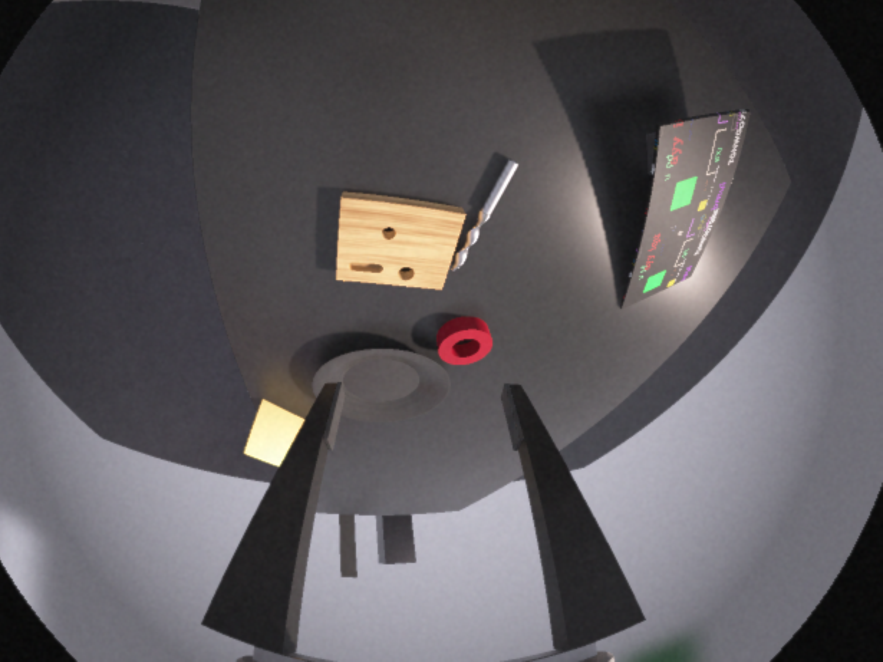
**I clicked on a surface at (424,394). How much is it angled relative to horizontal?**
24°

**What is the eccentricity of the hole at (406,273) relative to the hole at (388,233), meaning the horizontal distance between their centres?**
0.041 m

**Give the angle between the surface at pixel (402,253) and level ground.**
0°

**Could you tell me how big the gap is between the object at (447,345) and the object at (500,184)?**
0.065 m

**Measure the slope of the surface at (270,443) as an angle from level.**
71°

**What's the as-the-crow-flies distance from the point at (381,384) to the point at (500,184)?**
0.277 m

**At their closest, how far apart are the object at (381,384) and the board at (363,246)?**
0.078 m

